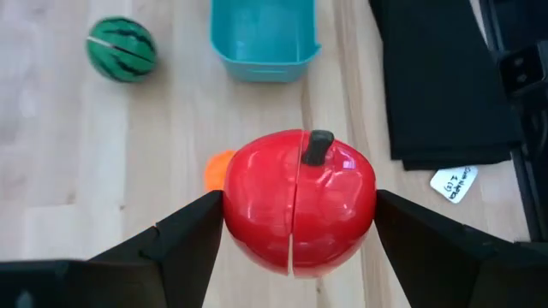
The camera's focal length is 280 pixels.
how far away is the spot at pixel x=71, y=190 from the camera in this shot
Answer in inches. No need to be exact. 11in.
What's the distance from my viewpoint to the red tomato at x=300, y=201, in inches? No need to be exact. 3in.
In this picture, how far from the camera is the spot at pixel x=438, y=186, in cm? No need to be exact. 29cm.
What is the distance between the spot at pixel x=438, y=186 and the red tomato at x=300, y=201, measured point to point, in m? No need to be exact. 0.26m.
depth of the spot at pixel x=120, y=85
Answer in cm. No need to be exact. 30cm.
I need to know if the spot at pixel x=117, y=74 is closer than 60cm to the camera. Yes.
